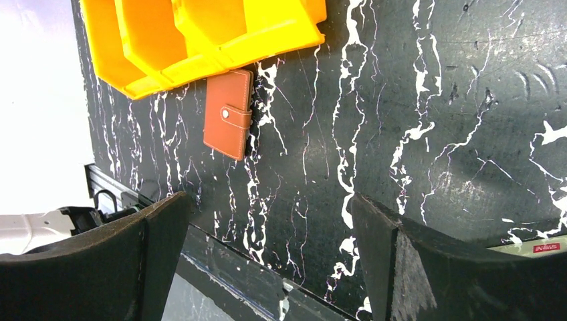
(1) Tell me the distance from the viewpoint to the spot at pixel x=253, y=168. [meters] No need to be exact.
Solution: 0.36
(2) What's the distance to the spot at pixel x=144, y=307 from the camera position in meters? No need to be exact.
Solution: 0.10
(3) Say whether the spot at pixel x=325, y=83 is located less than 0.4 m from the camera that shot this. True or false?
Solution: True.
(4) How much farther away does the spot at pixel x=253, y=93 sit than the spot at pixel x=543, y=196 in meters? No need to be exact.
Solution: 0.15
